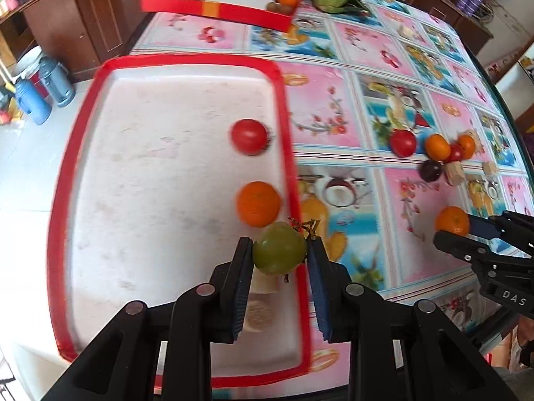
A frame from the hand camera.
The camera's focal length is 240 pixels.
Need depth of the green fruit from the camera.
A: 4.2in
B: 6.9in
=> A
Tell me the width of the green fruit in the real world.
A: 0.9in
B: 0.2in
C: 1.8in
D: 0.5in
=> A
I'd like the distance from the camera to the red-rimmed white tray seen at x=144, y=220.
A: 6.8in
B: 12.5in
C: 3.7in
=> A
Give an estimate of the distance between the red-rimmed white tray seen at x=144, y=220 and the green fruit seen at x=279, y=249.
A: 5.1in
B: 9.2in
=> A
